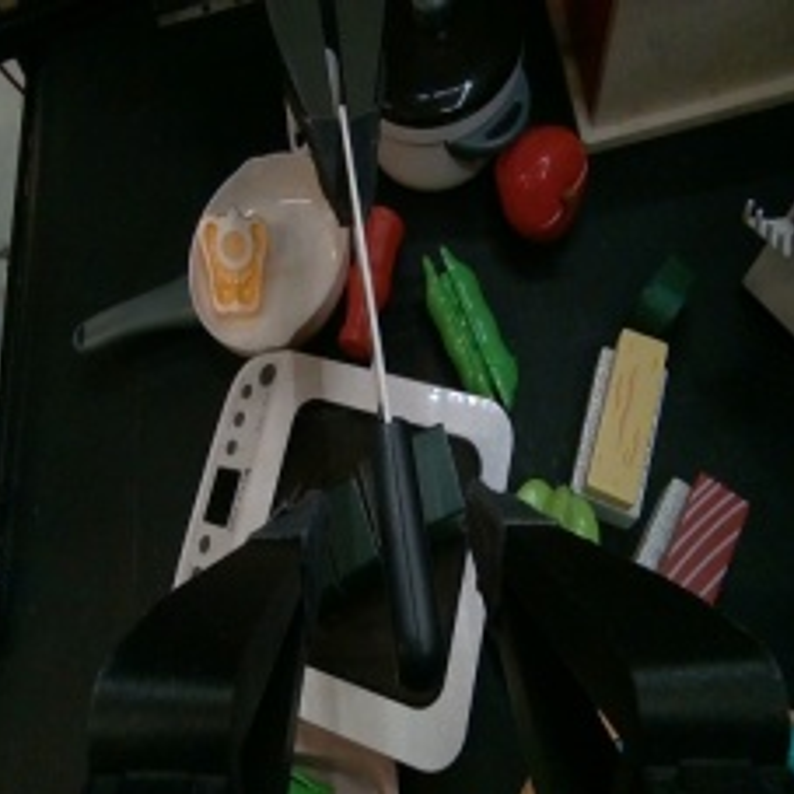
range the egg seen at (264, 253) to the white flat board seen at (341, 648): 0.22 metres
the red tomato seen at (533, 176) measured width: 0.05 metres
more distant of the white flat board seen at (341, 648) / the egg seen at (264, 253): the egg
